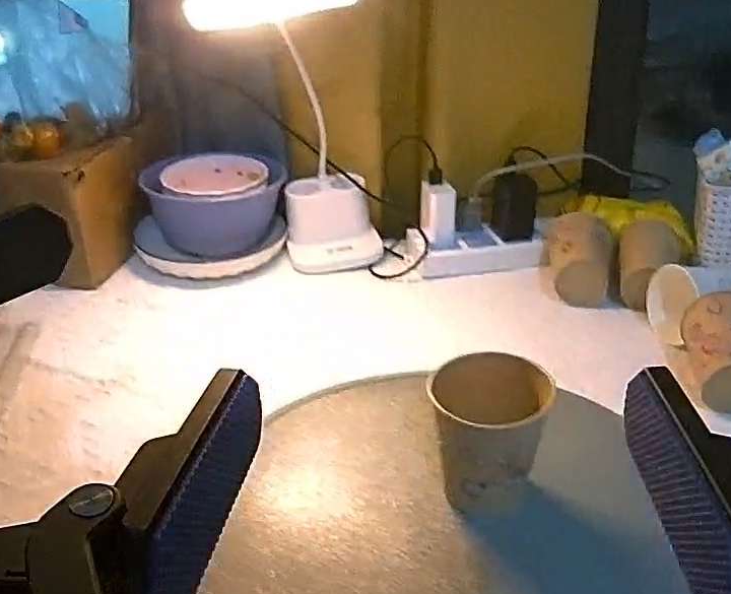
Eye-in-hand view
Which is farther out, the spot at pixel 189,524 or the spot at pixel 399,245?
Of the spot at pixel 189,524 and the spot at pixel 399,245, the more distant from the viewpoint is the spot at pixel 399,245.
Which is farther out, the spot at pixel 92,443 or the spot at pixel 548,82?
Of the spot at pixel 92,443 and the spot at pixel 548,82, the more distant from the viewpoint is the spot at pixel 548,82.
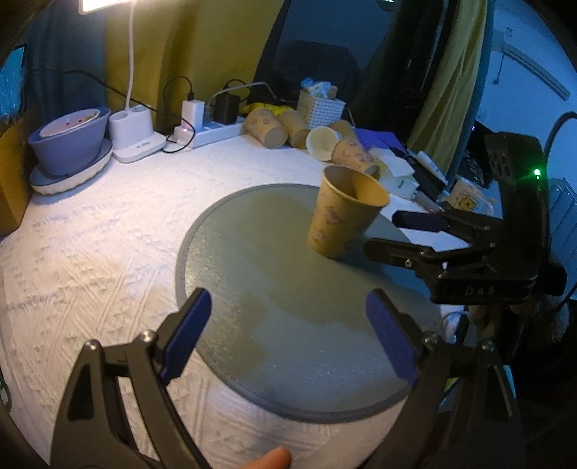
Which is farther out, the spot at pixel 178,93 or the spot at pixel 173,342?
Of the spot at pixel 178,93 and the spot at pixel 173,342, the more distant from the viewpoint is the spot at pixel 178,93.
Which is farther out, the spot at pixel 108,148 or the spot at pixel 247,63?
Of the spot at pixel 108,148 and the spot at pixel 247,63, the more distant from the viewpoint is the spot at pixel 247,63.
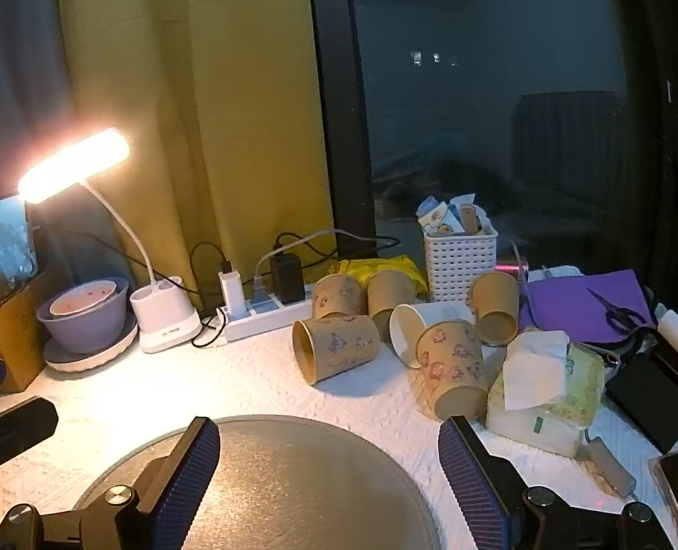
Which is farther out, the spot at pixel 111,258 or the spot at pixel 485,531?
Of the spot at pixel 111,258 and the spot at pixel 485,531, the more distant from the viewpoint is the spot at pixel 111,258.
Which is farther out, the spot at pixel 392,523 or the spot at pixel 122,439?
Of the spot at pixel 392,523 and the spot at pixel 122,439, the more distant from the viewpoint is the spot at pixel 122,439.
